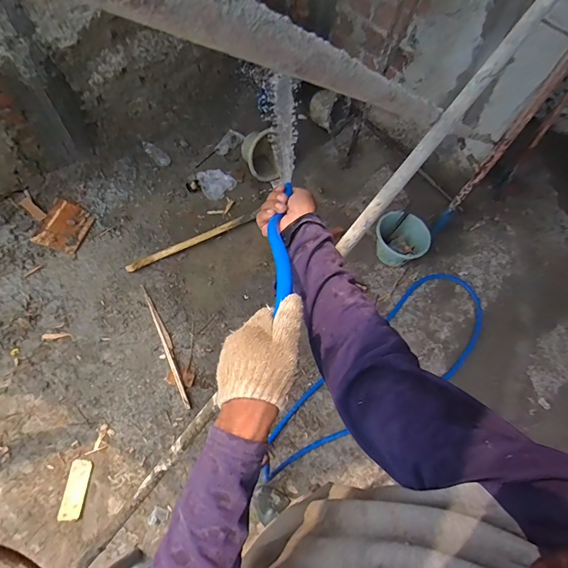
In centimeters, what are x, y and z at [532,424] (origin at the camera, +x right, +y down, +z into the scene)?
(102.6, 57.9, 149.3)

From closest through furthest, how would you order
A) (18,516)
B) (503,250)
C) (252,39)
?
(252,39) < (18,516) < (503,250)

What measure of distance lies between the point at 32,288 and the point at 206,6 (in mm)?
1791

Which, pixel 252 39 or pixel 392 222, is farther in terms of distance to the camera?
pixel 392 222

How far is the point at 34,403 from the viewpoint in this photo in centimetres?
135.7

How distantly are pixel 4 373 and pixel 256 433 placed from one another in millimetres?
1509

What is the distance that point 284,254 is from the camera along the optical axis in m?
0.434

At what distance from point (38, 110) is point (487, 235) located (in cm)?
219.7

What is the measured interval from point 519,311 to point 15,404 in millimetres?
2139

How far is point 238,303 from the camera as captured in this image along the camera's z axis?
1.599 m

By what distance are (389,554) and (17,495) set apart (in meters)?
1.441

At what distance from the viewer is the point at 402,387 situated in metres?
0.362

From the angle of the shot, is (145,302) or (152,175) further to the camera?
(152,175)

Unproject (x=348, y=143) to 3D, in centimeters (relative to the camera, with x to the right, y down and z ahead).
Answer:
(35.9, -78.8, 202.5)

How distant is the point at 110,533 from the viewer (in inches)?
24.85

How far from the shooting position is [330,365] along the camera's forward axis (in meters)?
0.420

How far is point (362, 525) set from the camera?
1.165 ft

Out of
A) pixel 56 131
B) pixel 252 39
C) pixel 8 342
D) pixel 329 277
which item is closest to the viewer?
pixel 252 39

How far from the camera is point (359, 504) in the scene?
1.215 feet

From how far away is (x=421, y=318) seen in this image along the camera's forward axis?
1657mm

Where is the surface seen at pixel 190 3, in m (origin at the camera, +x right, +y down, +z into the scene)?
(-0.031, -0.093, 0.120)

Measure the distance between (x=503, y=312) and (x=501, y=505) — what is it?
1669 mm

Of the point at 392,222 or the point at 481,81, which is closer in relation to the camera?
the point at 481,81
